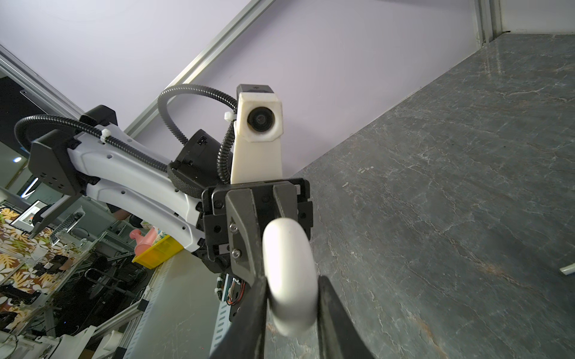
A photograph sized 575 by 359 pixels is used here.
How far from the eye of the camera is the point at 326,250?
15.18 inches

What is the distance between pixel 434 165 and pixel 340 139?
1.026ft

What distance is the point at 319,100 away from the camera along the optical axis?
58.4cm

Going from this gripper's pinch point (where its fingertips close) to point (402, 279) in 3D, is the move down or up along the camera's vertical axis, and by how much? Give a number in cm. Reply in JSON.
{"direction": "down", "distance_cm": 8.8}

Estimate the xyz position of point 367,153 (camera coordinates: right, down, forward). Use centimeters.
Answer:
(18.9, -4.5, 49.7)

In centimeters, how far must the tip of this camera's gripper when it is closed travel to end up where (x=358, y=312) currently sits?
25.3

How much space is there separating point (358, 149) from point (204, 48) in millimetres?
457

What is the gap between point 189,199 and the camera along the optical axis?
0.952ft

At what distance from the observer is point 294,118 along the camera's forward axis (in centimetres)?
60.4

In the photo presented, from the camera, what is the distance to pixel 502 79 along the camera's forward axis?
0.395 metres

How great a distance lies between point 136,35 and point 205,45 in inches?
6.38

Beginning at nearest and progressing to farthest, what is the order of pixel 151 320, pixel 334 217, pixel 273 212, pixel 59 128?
pixel 273 212, pixel 59 128, pixel 334 217, pixel 151 320

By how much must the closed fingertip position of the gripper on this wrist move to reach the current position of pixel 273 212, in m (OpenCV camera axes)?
(-0.014, -0.017, 0.089)

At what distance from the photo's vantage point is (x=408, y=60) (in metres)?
0.550

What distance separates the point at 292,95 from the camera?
574 mm

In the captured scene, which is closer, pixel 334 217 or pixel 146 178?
pixel 146 178

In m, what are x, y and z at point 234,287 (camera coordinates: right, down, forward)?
(-0.127, 0.245, 0.459)

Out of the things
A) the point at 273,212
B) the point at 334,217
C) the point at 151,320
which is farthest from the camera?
the point at 151,320

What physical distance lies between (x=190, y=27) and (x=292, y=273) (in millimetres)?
598

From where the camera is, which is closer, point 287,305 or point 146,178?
point 287,305

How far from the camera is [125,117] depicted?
58.6 cm

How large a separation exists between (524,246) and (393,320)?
168 millimetres

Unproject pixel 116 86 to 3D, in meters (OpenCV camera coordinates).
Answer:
(-0.473, -0.218, 0.545)

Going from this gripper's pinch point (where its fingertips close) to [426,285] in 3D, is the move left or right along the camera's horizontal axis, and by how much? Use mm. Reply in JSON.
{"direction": "right", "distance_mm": 175}

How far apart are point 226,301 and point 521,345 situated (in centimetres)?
45.0

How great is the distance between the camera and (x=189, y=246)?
0.365 metres

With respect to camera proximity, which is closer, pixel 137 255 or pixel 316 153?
pixel 316 153
